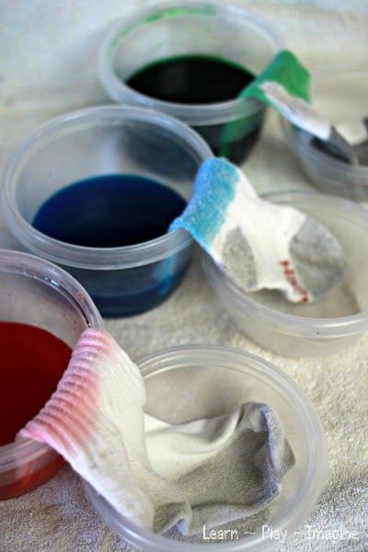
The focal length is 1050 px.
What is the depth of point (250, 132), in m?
0.632
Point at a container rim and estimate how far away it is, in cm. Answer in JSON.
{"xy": [287, 393], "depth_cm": 52.5}
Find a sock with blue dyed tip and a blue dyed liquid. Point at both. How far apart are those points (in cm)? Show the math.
Sock with blue dyed tip: at (260, 236), depth ≈ 58.1 cm
Blue dyed liquid: at (118, 228), depth ≈ 58.7 cm
Difference across the image ≈ 7.9 cm
Depth difference = 58.7 - 58.1 = 0.6 cm
Distance = √(difference across the image² + depth difference²) = √(7.9² + 0.6²) = 7.9 cm
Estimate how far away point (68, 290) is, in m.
0.519
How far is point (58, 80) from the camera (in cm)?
65.6
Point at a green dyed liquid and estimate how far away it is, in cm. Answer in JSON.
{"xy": [191, 79], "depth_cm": 65.3}
